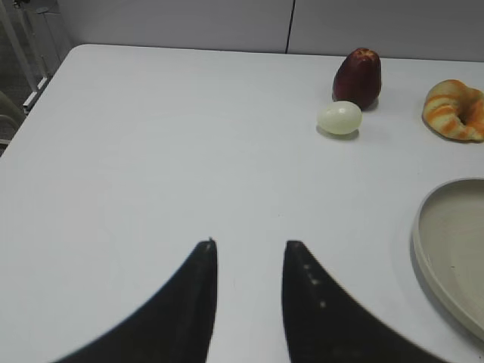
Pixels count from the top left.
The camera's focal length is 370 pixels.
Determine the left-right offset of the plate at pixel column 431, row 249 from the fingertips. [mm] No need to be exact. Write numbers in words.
Right one hundred eighty-two millimetres

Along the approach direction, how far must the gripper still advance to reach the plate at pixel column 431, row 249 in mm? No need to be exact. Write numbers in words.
Two hundred eighteen millimetres

